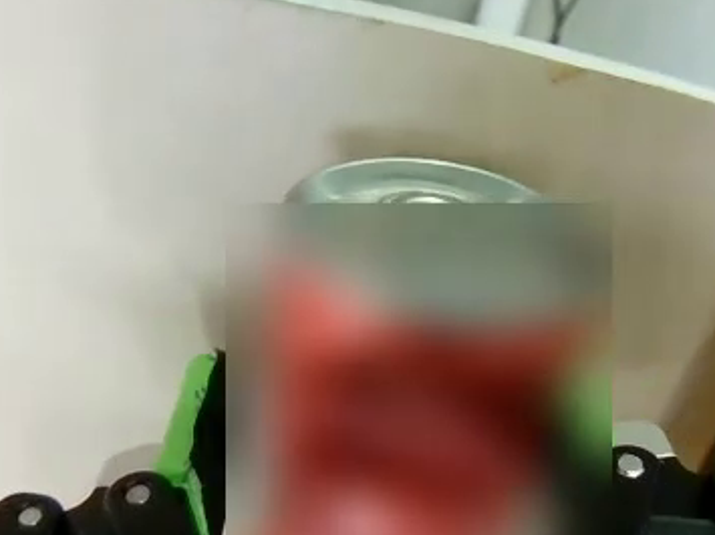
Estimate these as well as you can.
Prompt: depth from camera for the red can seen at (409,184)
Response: 133 millimeters

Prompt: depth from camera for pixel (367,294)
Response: 107 millimeters

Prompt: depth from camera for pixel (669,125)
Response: 131 millimeters

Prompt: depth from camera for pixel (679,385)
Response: 160 millimeters

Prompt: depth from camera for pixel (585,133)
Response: 133 millimeters

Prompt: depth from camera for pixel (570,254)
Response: 108 millimeters

